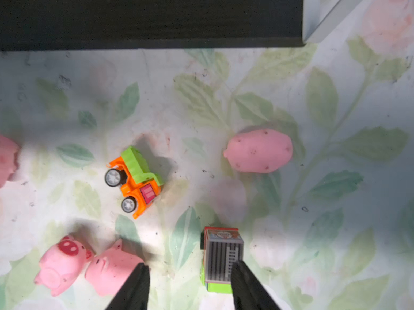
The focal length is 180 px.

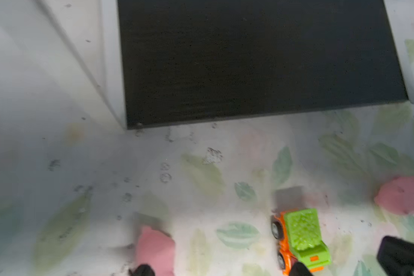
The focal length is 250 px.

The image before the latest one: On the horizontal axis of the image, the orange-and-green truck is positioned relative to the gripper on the left.
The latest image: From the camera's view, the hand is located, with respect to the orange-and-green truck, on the left.
